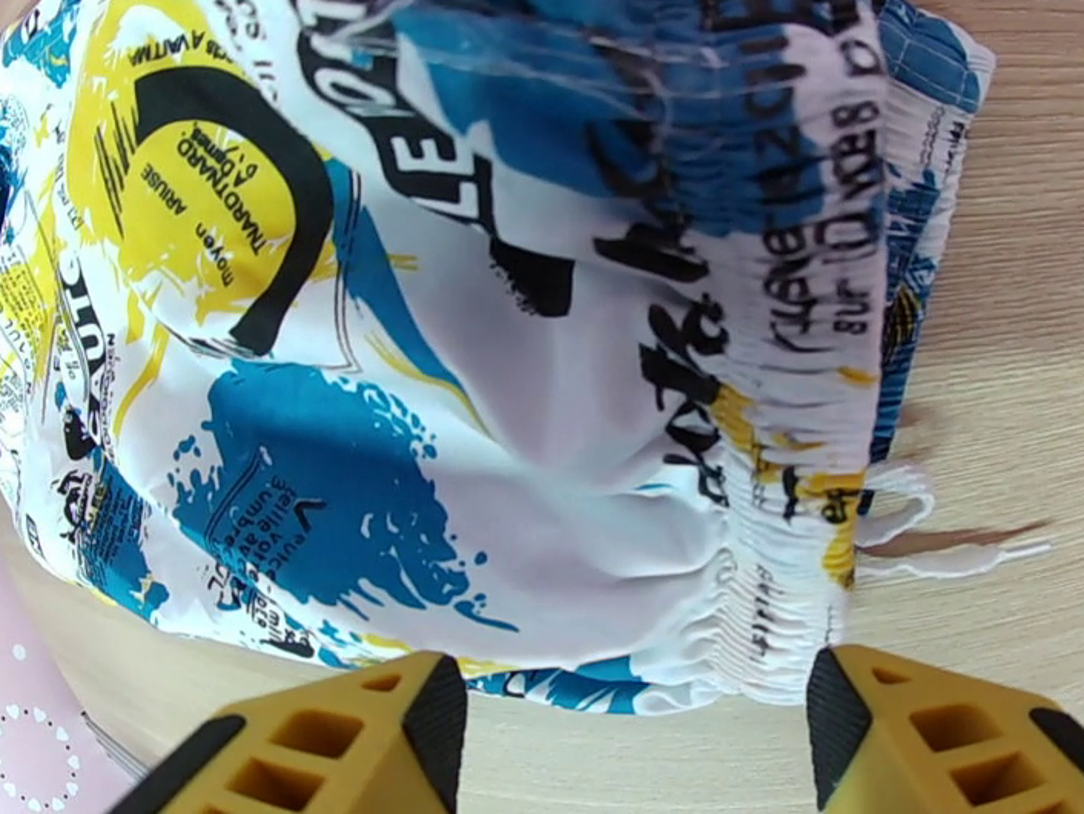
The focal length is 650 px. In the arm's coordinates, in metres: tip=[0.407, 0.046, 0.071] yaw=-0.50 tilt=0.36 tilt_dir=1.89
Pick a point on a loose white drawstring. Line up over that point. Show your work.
Loose white drawstring: pixel (975, 553)
Going straight down, the gripper lands at: (690, 565)
Gap right in the picture ≈ 0.067 m
Gap up in the picture ≈ -0.008 m
Picture right, in the arm's axes = (cos(yaw), sin(yaw)) = (cos(-0.50), sin(-0.50)) = (0.878, -0.479)
Picture up, in the arm's axes = (-sin(yaw), cos(yaw)) = (0.479, 0.878)
Move = gap right × picture right + gap up × picture up = 0.067 × (0.878, -0.479) + (-0.008) × (0.479, 0.878) = (0.055, -0.039) m
New position = tip + move = (0.407, 0.046) + (0.055, -0.039) = (0.462, 0.007) m
Length of the move = √(0.055² + (-0.039)²) = 0.067 m
Lined up before the move (within 0.02 m)? 0.067 ≥ 0.02, so no
